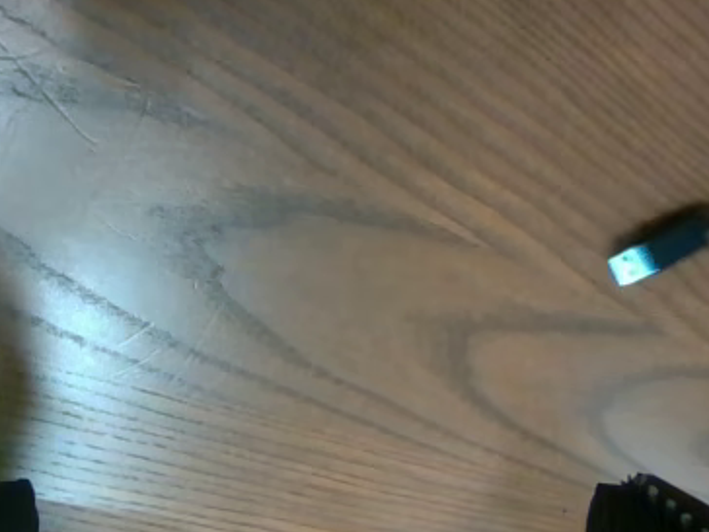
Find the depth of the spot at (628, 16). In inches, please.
7.9 in
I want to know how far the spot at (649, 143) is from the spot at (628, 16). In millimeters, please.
48 mm
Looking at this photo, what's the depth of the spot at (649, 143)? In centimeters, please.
22.8 cm
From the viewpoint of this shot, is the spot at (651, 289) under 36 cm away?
Yes
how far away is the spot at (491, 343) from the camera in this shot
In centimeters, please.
25.7 cm
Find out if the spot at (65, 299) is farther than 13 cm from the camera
Yes
